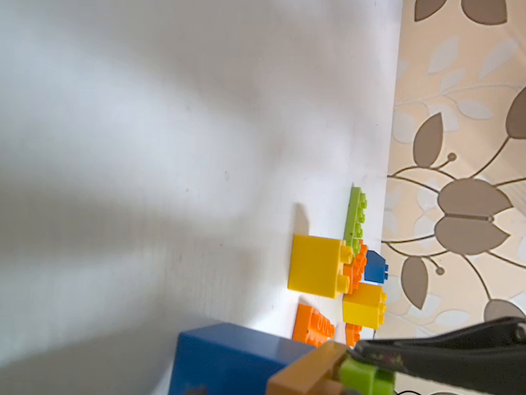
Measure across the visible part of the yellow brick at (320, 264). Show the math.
True size ≈ 3.1 cm
Edge pixels: (316, 294), (324, 238)
Size in the image = √((324 - 316)² + (294 - 238)²) = 57 px
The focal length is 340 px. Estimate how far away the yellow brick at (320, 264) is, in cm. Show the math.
Distance from the camera = focal length · true size / size in the image = 340 · 3.1 / 57 = 18.5 cm
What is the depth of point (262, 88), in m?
0.143
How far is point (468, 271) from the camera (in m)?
0.721
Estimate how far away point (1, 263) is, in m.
0.060
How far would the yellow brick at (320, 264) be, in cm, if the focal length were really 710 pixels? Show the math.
Distance from the camera = focal length · true size / size in the image = 710 · 3.1 / 57 = 38.6 cm
